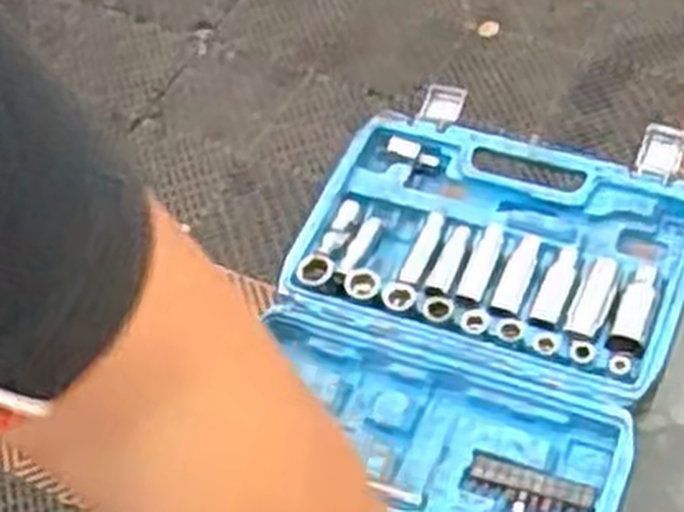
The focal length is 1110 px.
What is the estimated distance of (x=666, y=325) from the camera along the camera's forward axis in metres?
0.751

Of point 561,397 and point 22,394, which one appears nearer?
point 22,394

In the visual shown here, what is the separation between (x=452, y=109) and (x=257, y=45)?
1.128 metres

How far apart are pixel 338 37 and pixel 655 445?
1.369 meters

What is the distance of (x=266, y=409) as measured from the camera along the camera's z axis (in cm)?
35.8

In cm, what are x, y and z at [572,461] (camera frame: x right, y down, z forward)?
(15.0, 13.4, 71.2)

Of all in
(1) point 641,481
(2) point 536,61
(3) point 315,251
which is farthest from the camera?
(2) point 536,61

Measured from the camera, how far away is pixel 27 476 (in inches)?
58.96

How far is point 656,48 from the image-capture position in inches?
70.95

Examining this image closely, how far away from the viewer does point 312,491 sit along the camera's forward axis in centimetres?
36.9

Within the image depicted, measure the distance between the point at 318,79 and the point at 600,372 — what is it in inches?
45.83

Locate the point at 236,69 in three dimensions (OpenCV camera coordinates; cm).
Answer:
(-17.2, -30.4, 184.1)

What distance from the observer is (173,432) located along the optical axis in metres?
0.341

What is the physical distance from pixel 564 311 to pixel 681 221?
0.401ft

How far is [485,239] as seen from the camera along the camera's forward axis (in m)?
0.799

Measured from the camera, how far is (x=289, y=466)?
1.190 ft

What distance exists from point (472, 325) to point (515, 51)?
1160 millimetres

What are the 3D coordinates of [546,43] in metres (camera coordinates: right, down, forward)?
(0.337, -0.350, 1.829)

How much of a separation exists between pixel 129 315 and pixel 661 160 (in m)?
0.613

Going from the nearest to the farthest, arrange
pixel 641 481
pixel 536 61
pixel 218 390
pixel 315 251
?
pixel 218 390 → pixel 641 481 → pixel 315 251 → pixel 536 61

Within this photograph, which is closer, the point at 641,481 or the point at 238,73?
the point at 641,481

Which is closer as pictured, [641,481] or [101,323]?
[101,323]

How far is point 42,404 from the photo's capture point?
31.1 cm
